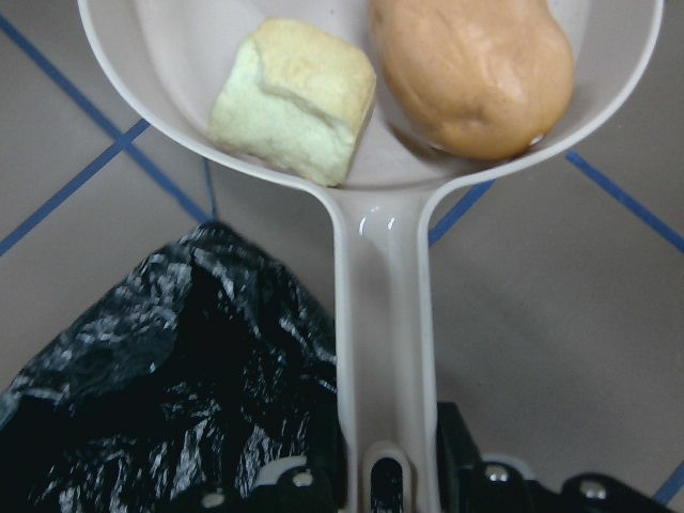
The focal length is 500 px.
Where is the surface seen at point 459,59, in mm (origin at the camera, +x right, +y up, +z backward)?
(49, 86, -213)

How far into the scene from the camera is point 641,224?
0.38 metres

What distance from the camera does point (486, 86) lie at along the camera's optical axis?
8.26 inches

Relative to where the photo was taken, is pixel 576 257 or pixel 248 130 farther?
pixel 576 257

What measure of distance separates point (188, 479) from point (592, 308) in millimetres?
301

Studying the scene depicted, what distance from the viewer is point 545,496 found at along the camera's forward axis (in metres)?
0.11

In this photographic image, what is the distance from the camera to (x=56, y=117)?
0.41m

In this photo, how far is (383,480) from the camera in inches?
5.83

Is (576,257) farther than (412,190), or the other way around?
(576,257)

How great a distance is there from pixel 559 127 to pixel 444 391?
0.704 feet

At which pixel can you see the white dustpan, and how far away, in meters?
(384, 311), 0.160 meters

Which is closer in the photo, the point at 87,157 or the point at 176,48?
the point at 176,48

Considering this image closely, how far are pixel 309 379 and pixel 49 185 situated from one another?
0.27 m

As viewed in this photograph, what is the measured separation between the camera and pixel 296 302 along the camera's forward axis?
328mm

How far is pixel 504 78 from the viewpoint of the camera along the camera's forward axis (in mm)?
209

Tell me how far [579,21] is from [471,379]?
23.6 cm

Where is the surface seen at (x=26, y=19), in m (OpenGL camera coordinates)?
(-0.281, 0.211, -0.434)

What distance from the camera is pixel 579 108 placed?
0.20m
